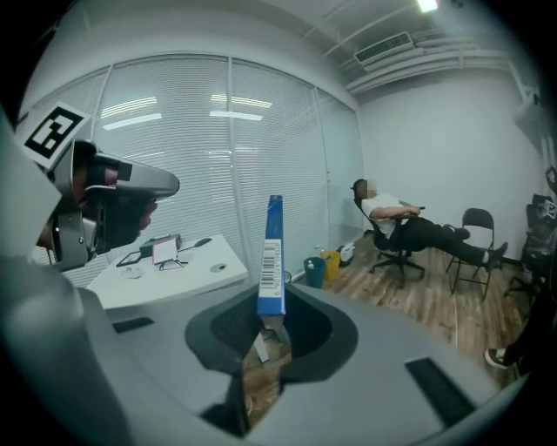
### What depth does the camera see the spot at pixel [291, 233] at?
49.6 in.

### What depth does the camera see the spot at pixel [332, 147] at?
56.7 in.

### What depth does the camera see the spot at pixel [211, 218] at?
33.9 in.

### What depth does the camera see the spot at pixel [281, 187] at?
44.5 in.

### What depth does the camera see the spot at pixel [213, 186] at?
33.2 in.

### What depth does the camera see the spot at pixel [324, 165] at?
54.6 in.

